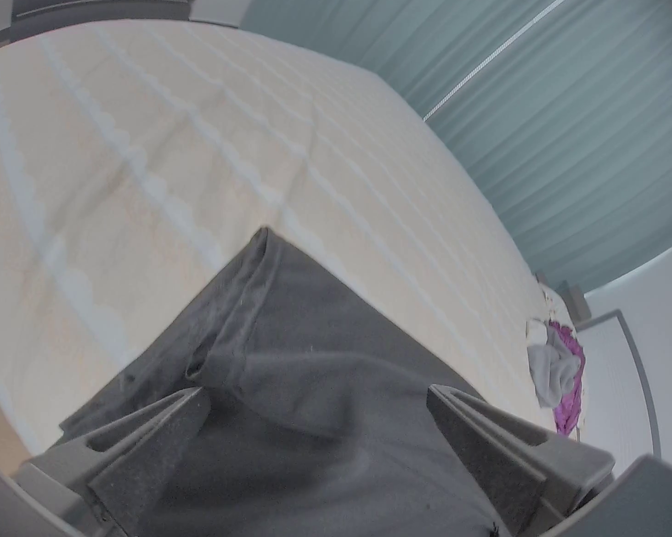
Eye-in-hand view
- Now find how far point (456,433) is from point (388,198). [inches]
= 12.2
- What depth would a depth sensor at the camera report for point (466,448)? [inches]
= 2.5
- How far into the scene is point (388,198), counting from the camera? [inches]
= 13.1
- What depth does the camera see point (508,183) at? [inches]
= 50.8
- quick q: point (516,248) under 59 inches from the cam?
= yes
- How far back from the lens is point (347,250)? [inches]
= 8.9
